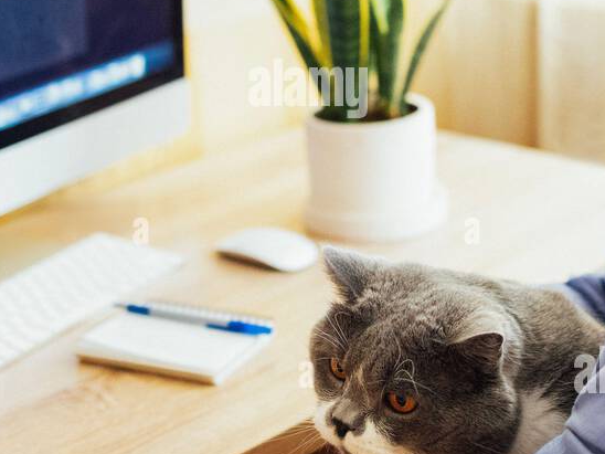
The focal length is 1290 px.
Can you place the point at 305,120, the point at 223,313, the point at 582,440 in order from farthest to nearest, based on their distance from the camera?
the point at 305,120, the point at 223,313, the point at 582,440

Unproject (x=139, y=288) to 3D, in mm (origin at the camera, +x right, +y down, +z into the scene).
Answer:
(-191, 72, 1529)

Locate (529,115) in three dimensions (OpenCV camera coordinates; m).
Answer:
(0.41, -0.20, 2.31)

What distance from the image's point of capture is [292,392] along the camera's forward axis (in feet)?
4.28

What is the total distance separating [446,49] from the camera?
2365 mm

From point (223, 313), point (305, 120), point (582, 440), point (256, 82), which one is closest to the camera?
point (582, 440)

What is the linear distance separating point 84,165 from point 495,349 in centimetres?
73

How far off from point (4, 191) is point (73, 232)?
21 centimetres

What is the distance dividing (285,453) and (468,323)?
0.95 feet

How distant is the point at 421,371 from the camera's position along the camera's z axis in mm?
1062

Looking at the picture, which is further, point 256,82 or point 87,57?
point 256,82

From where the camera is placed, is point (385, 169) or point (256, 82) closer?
point (385, 169)

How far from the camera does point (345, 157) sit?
1648 millimetres

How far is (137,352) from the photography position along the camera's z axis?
4.44 feet

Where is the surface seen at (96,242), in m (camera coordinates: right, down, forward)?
(-0.26, 0.02, 1.63)

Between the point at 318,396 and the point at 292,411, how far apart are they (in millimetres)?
122

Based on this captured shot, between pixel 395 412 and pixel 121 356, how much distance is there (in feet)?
1.26

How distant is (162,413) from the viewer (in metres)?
1.28

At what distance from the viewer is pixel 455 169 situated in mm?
1906

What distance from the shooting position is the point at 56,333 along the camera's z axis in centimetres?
143

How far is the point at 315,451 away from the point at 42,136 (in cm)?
53

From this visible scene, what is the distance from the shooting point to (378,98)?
169 centimetres

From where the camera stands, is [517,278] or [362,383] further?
[517,278]
